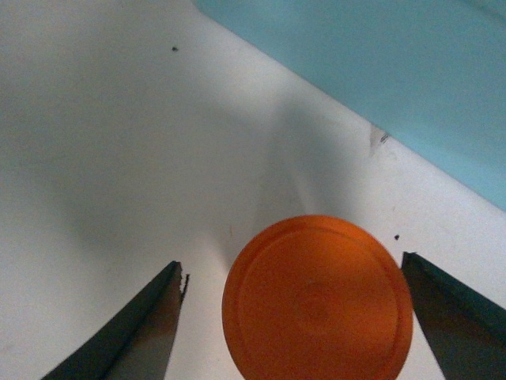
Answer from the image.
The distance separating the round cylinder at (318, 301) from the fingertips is 24 mm.
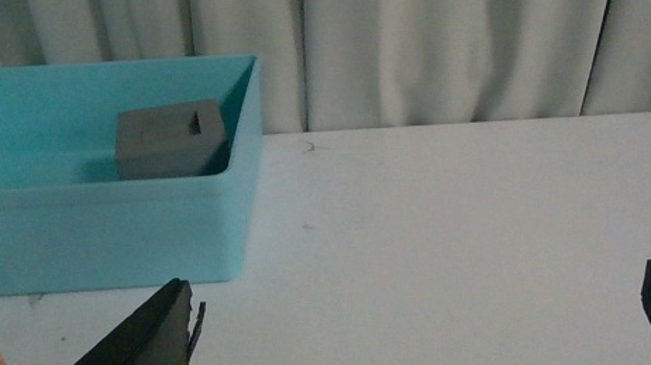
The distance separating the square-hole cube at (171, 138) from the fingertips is 400 mm.
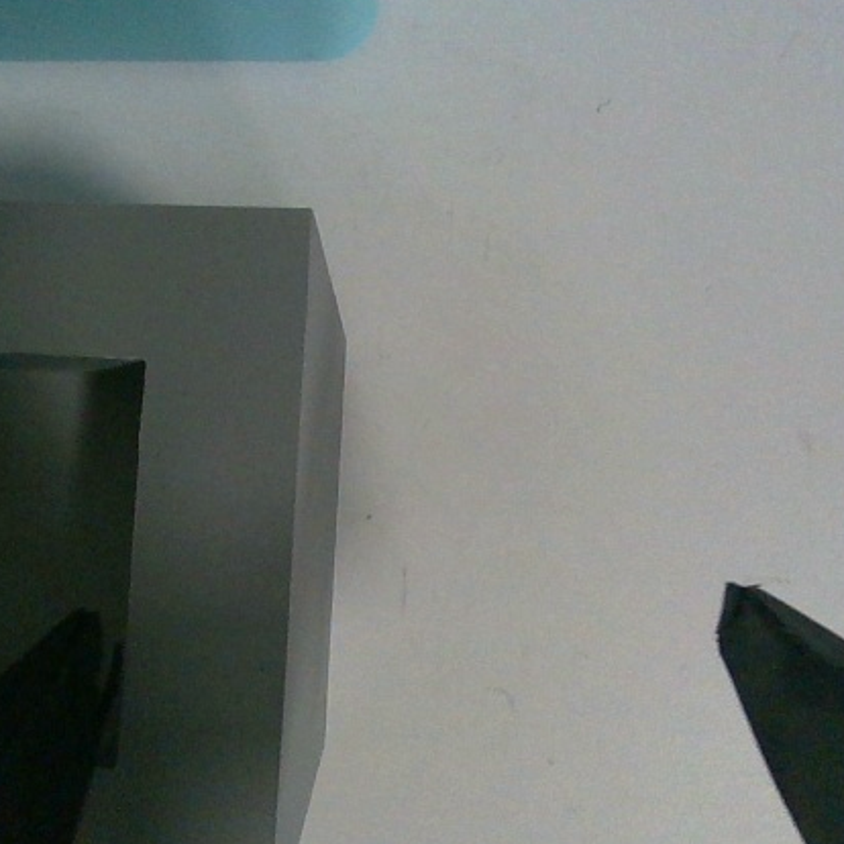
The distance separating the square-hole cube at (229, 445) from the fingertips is 28 mm.
